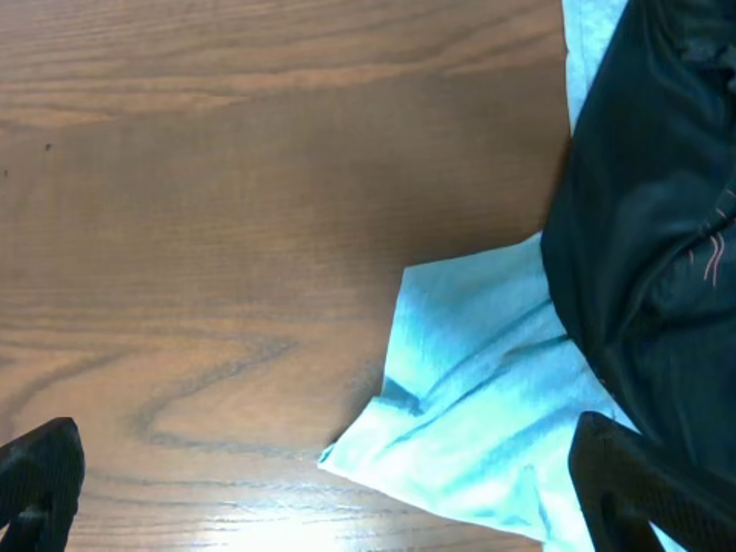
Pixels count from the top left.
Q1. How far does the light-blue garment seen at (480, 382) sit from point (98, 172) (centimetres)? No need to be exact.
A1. 30

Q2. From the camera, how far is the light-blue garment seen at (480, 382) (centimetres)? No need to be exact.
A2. 29

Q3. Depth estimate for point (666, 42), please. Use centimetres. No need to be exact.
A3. 32

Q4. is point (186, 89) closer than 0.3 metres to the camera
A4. nope

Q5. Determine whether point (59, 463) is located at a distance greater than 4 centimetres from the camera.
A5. yep

